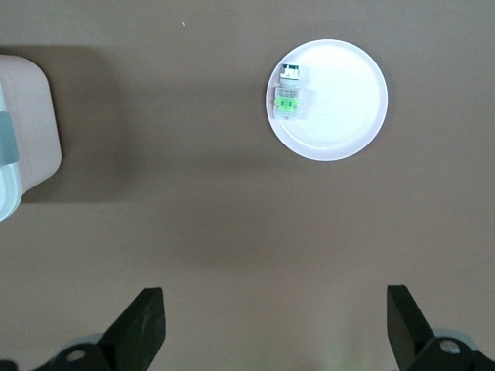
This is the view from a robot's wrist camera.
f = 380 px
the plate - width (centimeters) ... 18.7
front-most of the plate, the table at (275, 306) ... plate
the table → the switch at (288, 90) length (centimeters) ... 39.5
